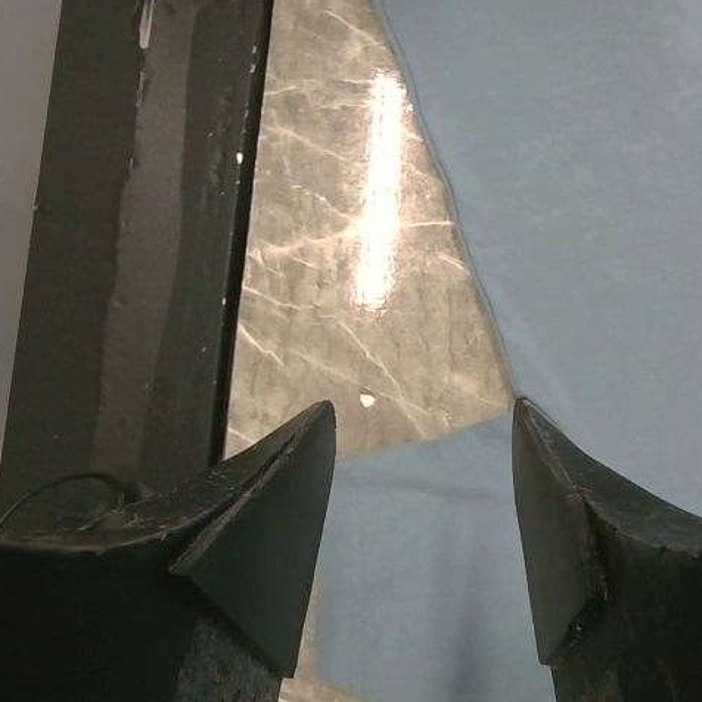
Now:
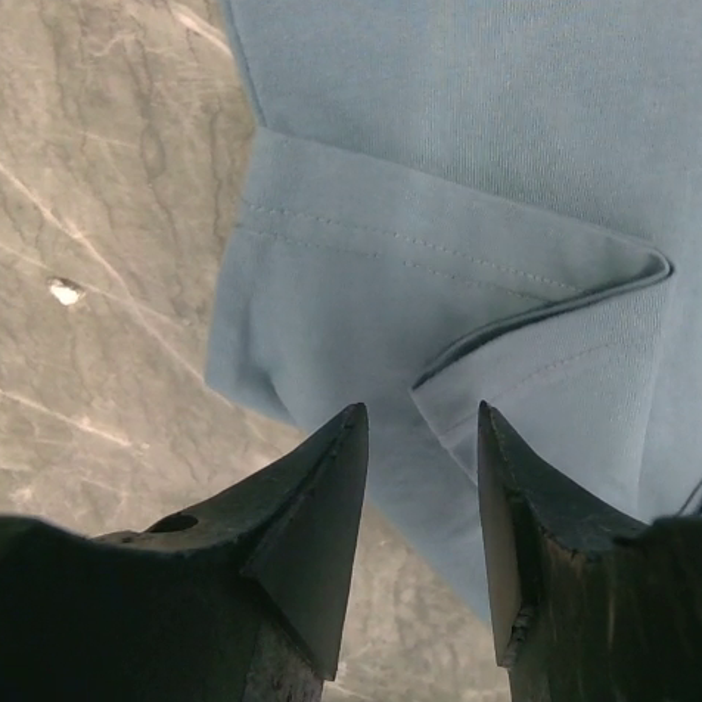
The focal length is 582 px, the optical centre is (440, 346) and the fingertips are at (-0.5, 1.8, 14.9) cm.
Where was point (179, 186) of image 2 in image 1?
[433, 329]
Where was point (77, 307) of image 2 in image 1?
[372, 407]
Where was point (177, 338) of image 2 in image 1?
[424, 421]
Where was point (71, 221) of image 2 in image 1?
[378, 356]
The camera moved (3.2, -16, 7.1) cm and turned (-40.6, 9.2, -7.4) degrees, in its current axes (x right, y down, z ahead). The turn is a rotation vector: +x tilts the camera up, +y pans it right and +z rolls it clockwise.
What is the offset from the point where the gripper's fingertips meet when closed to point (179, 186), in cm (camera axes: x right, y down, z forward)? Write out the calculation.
In image 1: (433, 329)
Lens distortion: small
Without the rotation = (433, 329) rotated by (40.6, -9.2, 7.4) degrees = (352, -197)
Shift in y = -197 - 186 = -383 px
Pixels from centre = -197 - 346 = -543 px
Depth = (focal length * move down - pixels from centre * move ahead) / shift = (582 * (-16) - (-543) * 7.1) / (-383) = (-9312 - (-3855.3)) / (-383) = -5456.7 / (-383) = 14.2 cm
Right of the camera = (x - centre x) * depth / focal length = (179 - 440) * 14.2 / 582 = -6.4 cm
Down from the camera = (y - centre y) * depth / focal length = (186 - 346) * 14.2 / 582 = -3.9 cm
From the fingertips = (right, down, depth) - fingertips = (-6.4, -3.9, 14.2) - (-0.5, 1.8, 14.9) = (-5.9, -5.7, -0.7) cm
Between the fingers? no
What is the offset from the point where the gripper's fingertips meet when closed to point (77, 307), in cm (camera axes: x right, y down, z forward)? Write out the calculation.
In image 1: (372, 407)
Lens distortion: small
Without the rotation = (372, 407) rotated by (40.6, -9.2, 7.4) degrees = (267, -83)
Shift in y = -83 - 307 = -390 px
Pixels from centre = -83 - 346 = -429 px
Depth = (focal length * move down - pixels from centre * move ahead) / shift = (582 * (-16) - (-429) * 7.1) / (-390) = (-9312 - (-3045.9)) / (-390) = -6266.1 / (-390) = 16.1 cm
Right of the camera: about -10.2 cm
Down from the camera: about -1.1 cm
From the fingertips = (right, down, depth) - fingertips = (-10.2, -1.1, 16.1) - (-0.5, 1.8, 14.9) = (-9.7, -2.9, 1.2) cm
Between the fingers? no
